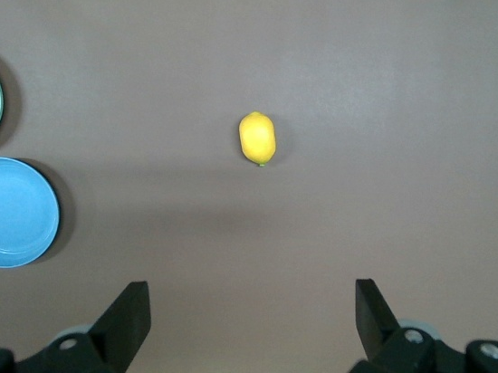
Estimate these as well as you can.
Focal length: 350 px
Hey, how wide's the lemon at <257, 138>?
59 millimeters
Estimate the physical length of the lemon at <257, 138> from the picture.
92 millimeters
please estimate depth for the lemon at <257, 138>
561 millimeters
